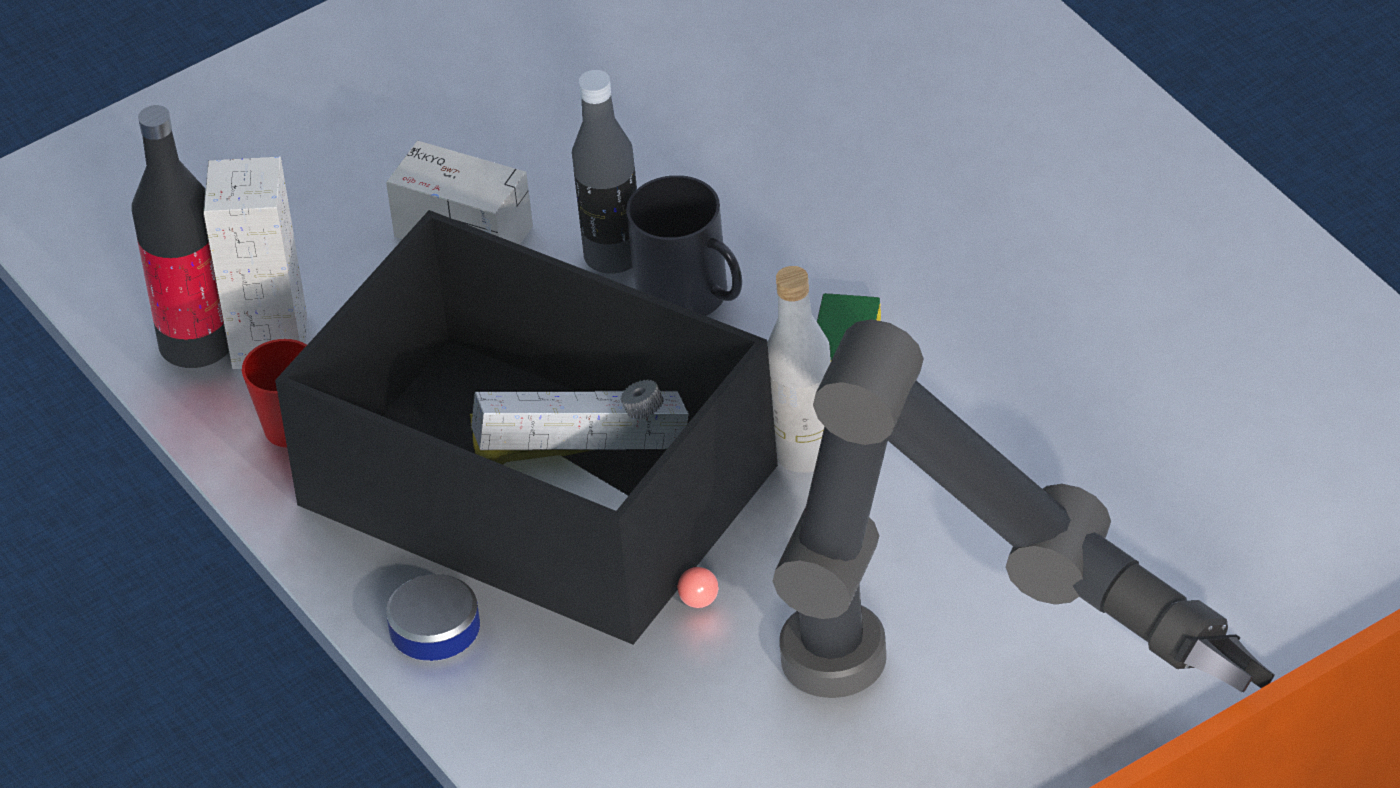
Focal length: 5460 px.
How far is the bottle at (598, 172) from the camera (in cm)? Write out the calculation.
True size ≈ 6.0 cm
Opposite edges: (574, 175), (634, 168)
Size in pixels = √((634 − 574)² + (175 − 168)²) = 60 px
Depth = focal length × true size / size in pixels = 5460 × 6.0 / 60 = 546.0 cm
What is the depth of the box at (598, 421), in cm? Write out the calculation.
True size ≈ 20.5 cm
Opposite edges: (472, 421), (687, 421)
Size in pixels = 687 − 472 = 215 px
Depth = focal length × true size / size in pixels = 5460 × 20.5 / 215 = 520.6 cm
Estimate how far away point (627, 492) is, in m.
5.191
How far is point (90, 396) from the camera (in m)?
6.437
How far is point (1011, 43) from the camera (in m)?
5.605
